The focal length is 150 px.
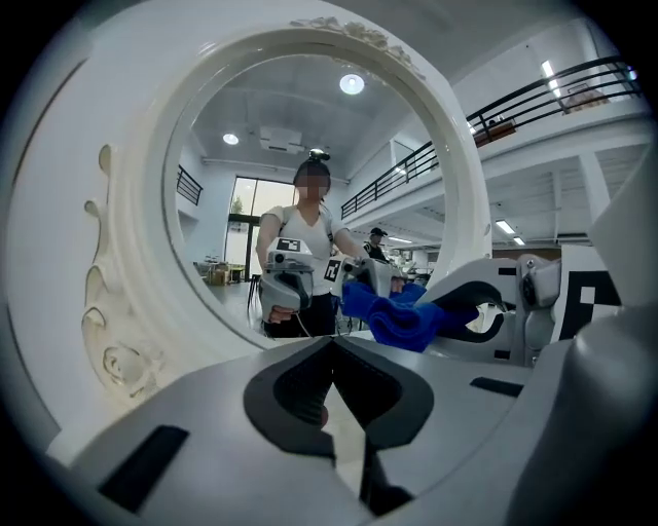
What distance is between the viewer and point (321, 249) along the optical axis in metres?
0.72

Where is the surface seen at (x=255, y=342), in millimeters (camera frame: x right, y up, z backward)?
(-77, -85, -138)

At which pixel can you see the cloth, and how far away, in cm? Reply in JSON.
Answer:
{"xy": [396, 316], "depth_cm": 11.9}

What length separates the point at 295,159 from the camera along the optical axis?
5.24 m

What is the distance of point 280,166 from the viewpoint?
5391mm

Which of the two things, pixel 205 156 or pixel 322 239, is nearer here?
pixel 322 239

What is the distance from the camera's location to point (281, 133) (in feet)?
13.09

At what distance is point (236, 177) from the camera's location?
523.4 centimetres

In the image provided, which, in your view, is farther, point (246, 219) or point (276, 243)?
point (246, 219)

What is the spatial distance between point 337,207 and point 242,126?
461.5cm

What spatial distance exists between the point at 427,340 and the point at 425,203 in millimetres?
3381

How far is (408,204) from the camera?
3062 millimetres

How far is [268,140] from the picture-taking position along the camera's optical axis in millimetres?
4227

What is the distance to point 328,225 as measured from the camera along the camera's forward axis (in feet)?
2.48

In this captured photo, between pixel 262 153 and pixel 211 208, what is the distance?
2.75 meters

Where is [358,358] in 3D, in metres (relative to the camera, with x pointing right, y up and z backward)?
(0.015, -0.054, -0.075)

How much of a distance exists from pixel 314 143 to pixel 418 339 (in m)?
6.11

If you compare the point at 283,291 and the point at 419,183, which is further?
the point at 419,183
